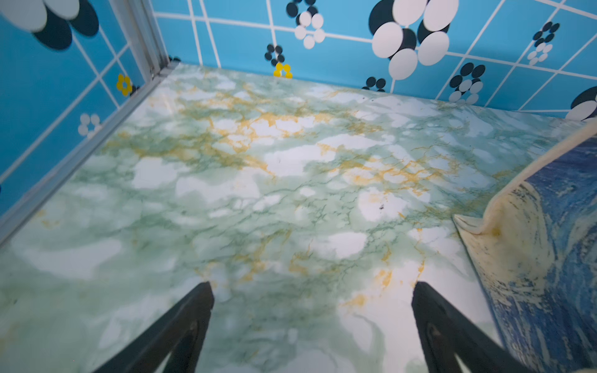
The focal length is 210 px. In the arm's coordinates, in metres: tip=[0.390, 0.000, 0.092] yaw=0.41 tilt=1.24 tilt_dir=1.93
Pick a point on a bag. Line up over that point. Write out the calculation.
Bag: pixel (549, 241)
Where the gripper would land: (293, 329)
Offset right in the image ≈ 0.195 m
Offset up in the image ≈ 0.046 m
Image right, in the arm's axes = (cos(yaw), sin(yaw)) = (cos(0.41), sin(0.41)) = (0.917, 0.399)
Image up, in the arm's axes = (-sin(yaw), cos(yaw)) = (-0.399, 0.917)
Move = offset right × image right + offset up × image up = 0.195 × (0.917, 0.399) + 0.046 × (-0.399, 0.917) = (0.160, 0.120) m
Target = tip + move = (0.390, 0.000) + (0.160, 0.120) = (0.550, 0.120) m
Length of the move = √(0.160² + 0.120²) = 0.200 m
Lined up before the move (within 0.02 m)? 0.200 ≥ 0.02, so no
